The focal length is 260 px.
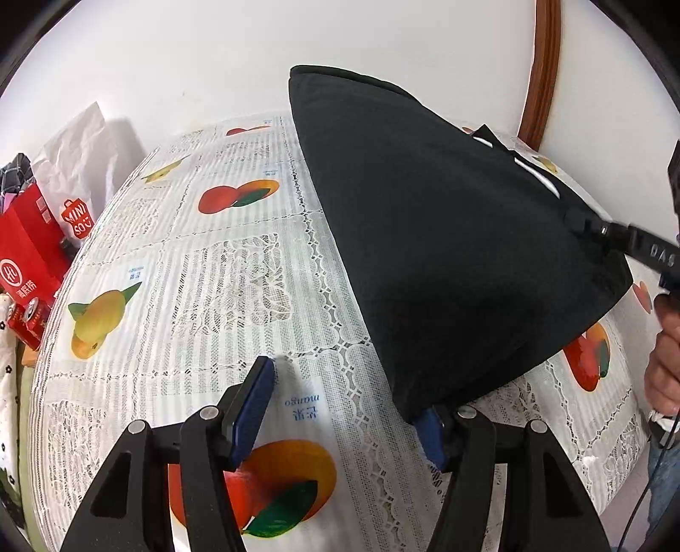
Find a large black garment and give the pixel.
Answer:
(441, 238)

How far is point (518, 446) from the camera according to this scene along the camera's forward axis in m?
0.055

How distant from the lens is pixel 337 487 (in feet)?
0.291

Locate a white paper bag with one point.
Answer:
[80,152]

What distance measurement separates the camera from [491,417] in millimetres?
105

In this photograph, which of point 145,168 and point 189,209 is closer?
point 189,209

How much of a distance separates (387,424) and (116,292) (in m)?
0.209

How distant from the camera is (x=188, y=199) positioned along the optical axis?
229mm

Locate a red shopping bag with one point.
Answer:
[29,254]

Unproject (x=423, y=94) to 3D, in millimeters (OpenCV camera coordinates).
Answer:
(196, -442, 435)

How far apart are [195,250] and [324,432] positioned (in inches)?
6.23

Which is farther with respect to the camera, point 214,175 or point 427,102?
point 427,102

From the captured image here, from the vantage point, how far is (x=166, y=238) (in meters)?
0.189

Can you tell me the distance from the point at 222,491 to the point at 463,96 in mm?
727

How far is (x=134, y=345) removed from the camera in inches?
4.96

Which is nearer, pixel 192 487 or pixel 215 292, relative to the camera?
pixel 192 487

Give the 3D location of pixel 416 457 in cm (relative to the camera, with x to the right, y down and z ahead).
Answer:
(3.6, 7.4, 9.7)

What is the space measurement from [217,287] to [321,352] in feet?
0.265

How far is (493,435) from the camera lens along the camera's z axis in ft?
0.192

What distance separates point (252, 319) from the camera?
142 millimetres

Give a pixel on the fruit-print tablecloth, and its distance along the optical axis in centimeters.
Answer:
[221,271], 16.5 centimeters
